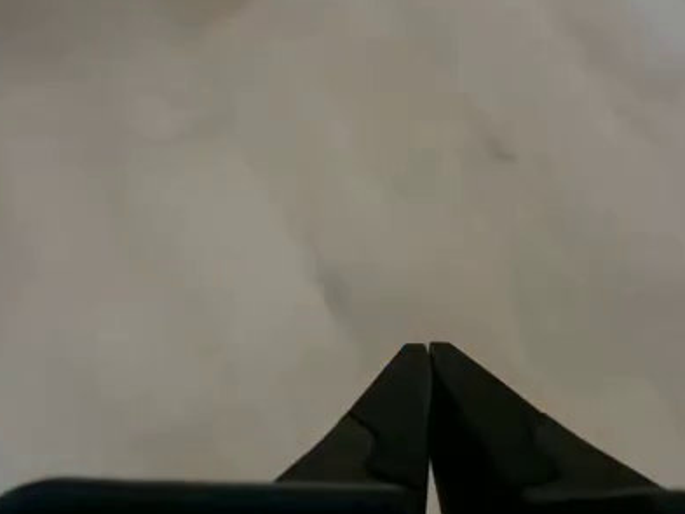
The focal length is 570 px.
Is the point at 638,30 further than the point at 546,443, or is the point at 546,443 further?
the point at 638,30

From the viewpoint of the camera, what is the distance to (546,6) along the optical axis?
0.768ft

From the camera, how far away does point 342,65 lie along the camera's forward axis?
238mm

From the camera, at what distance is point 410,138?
0.232m

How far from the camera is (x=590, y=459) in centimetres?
6.1

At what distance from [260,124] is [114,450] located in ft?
0.480

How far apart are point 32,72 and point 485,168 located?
199 mm

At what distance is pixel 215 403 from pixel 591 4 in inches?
8.88

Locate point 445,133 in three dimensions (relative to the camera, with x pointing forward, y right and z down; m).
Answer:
(0.232, 0.042, -0.051)

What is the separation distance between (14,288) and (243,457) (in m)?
0.120

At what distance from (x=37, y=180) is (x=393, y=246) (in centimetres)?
15.4

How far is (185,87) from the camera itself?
24.3 cm

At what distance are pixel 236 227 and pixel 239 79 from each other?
0.207ft

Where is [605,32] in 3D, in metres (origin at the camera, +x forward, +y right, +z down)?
(0.231, 0.109, -0.093)

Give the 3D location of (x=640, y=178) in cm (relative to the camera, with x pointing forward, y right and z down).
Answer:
(22.3, 12.0, -3.1)

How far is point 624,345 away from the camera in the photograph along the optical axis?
0.711 ft

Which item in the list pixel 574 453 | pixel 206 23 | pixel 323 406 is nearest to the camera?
pixel 574 453

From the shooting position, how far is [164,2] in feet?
0.811

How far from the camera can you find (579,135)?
0.227 meters

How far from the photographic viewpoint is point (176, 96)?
0.242m

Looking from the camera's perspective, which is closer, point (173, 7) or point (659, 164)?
point (659, 164)

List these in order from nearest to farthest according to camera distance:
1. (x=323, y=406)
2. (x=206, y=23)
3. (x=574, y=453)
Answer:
(x=574, y=453)
(x=323, y=406)
(x=206, y=23)

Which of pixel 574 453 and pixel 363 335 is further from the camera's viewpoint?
pixel 363 335
